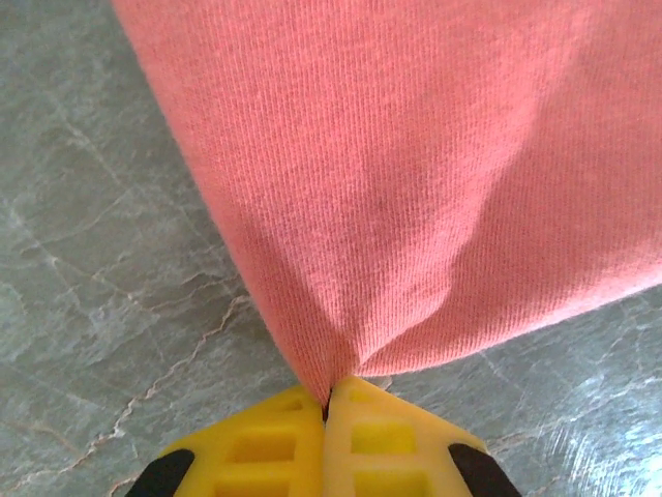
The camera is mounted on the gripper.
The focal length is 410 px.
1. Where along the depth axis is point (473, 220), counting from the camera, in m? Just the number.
0.086
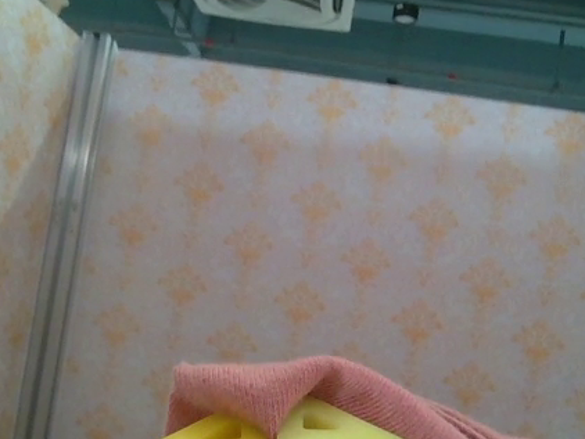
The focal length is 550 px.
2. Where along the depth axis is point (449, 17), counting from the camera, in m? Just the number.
3.350
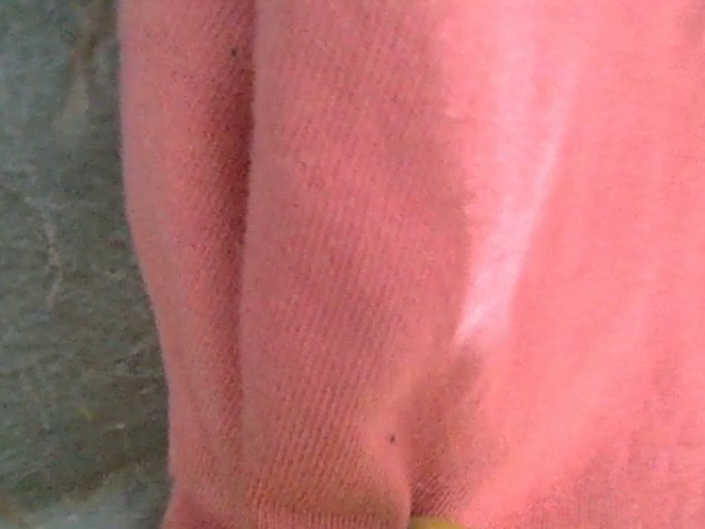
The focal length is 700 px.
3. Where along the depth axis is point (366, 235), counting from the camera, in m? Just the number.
0.074
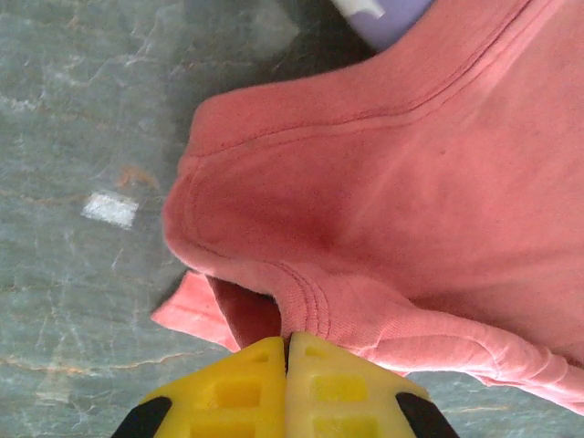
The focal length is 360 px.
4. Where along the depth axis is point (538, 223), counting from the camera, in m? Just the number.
0.235
